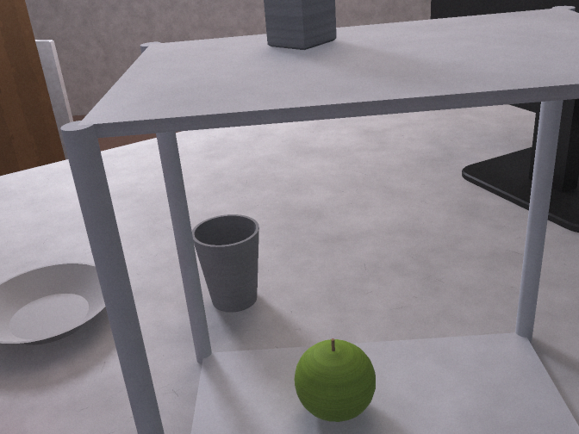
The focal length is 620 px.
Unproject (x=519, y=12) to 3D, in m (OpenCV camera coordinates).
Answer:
(0.156, -0.139, 0.422)

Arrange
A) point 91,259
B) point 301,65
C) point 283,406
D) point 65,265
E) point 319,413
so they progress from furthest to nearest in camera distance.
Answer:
point 91,259
point 65,265
point 283,406
point 319,413
point 301,65

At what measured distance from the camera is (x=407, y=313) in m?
0.597

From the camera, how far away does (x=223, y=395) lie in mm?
503

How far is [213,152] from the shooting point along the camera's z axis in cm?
103.0

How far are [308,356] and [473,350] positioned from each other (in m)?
0.161

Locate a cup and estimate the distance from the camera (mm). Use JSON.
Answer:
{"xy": [229, 261], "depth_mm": 582}

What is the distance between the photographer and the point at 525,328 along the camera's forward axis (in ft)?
1.768

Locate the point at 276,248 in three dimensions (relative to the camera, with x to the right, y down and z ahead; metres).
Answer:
(-0.016, 0.037, 0.727)

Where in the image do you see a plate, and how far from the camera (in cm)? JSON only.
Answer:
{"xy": [39, 305], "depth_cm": 64.7}

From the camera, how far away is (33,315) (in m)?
0.630

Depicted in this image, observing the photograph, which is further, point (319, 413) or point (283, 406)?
point (283, 406)

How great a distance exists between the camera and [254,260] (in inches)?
23.71

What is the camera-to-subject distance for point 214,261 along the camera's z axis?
583 mm

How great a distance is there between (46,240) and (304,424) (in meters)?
0.473

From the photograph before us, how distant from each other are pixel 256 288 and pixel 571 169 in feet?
1.407

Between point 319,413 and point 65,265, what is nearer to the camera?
point 319,413

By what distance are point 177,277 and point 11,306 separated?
0.574 feet

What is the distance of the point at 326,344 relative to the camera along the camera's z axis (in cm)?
46.6
